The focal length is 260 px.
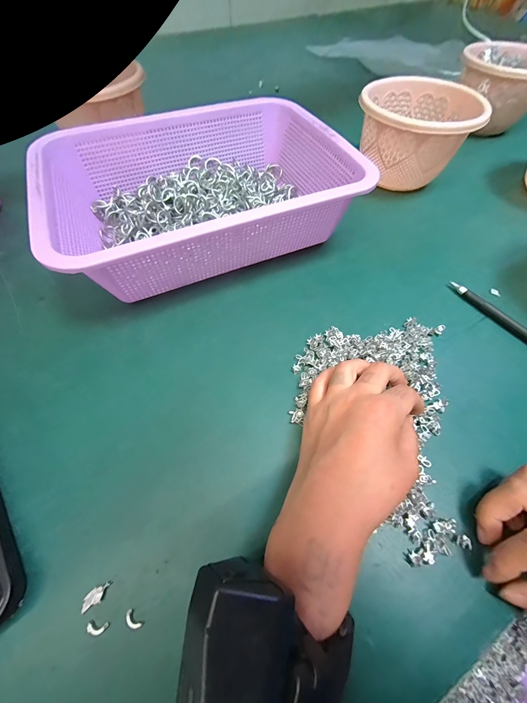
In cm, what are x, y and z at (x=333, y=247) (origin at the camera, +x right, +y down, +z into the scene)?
(8.4, -12.3, 31.3)

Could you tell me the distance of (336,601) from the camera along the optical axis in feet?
0.376

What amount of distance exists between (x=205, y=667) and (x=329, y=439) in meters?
0.106

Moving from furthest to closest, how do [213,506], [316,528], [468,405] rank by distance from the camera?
[468,405], [213,506], [316,528]

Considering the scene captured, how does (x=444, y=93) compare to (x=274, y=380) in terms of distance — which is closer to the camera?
(x=274, y=380)

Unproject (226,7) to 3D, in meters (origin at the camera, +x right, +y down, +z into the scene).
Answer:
(-0.175, -1.603, 1.227)

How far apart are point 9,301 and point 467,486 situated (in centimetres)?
43.8

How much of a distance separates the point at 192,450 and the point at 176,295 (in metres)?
0.154

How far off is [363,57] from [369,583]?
0.957 meters

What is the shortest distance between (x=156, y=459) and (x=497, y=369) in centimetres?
30.5

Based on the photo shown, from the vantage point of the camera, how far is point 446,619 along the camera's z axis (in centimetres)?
15.7

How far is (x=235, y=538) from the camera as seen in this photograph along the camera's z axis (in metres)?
0.172

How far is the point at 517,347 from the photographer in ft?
0.812

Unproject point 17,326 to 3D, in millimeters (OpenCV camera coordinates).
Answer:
(-239, -24, 256)

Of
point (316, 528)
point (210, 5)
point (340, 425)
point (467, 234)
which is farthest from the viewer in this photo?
point (210, 5)

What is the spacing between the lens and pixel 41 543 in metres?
0.171

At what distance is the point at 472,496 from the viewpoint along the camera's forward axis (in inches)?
7.27

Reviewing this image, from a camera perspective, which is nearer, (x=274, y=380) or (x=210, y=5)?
(x=274, y=380)

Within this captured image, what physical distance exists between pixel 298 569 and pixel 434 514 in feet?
0.370

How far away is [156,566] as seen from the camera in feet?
0.544

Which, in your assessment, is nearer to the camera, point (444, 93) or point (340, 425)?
point (340, 425)

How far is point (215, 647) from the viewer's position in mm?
85

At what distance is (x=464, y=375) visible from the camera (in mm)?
237
